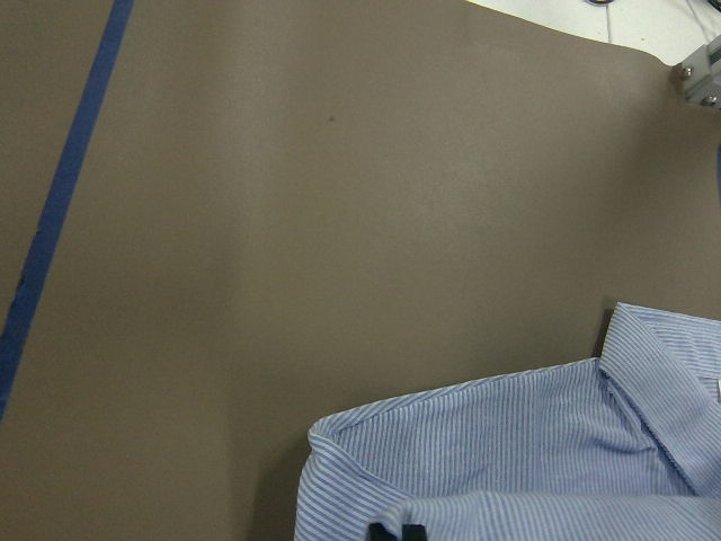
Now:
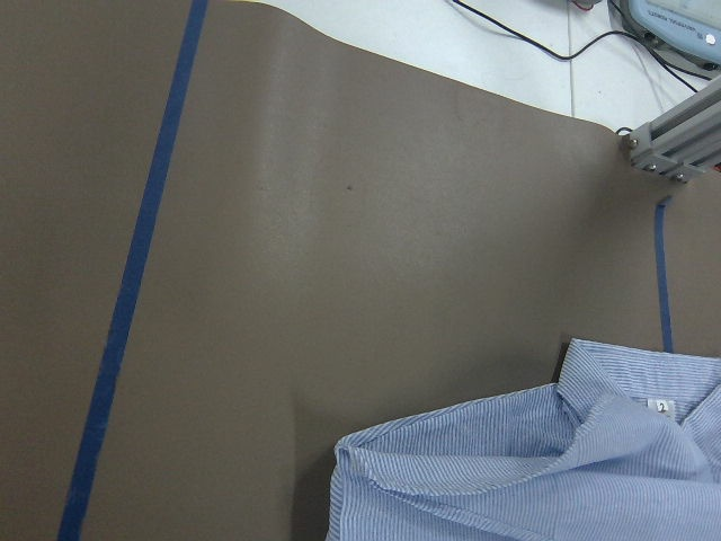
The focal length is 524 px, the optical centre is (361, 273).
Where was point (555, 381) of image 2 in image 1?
[597, 355]
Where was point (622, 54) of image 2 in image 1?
[669, 1]
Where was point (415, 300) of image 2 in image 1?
[414, 253]
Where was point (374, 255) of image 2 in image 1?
[362, 198]
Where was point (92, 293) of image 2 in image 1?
[0, 237]
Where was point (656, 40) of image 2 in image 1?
out of view
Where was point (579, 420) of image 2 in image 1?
[630, 405]
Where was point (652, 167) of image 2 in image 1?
[712, 100]
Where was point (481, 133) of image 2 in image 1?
[497, 60]
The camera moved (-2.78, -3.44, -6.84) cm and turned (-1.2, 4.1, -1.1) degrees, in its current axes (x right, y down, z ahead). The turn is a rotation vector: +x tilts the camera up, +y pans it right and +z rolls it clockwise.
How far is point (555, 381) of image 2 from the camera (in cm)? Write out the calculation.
In image 1: (597, 355)
Lens distortion: small
Corrected for the turn = (597, 355) rotated by (1.2, -4.1, 1.1) degrees = (551, 346)
Disparity in y = 346 - 381 = -35 px
Pixels from centre = 346 - 273 = 73 px
Depth = (focal length * move down - pixels from centre * move ahead) / disparity = (524 * (-3.44) - 73 * (-6.84)) / (-35) = (-1802.56 - (-499.32)) / (-35) = -1303.24 / (-35) = 37.2 cm
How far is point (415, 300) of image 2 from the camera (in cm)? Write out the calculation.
In image 1: (414, 253)
Lens distortion: small
Corrected for the turn = (414, 253) rotated by (1.2, -4.1, 1.1) degrees = (377, 243)
Disparity in y = 243 - 300 = -57 px
Pixels from centre = 243 - 273 = -30 px
Depth = (focal length * move down - pixels from centre * move ahead) / disparity = (524 * (-3.44) - (-30) * (-6.84)) / (-57) = (-1802.56 - 205.2) / (-57) = -2007.76 / (-57) = 35.2 cm
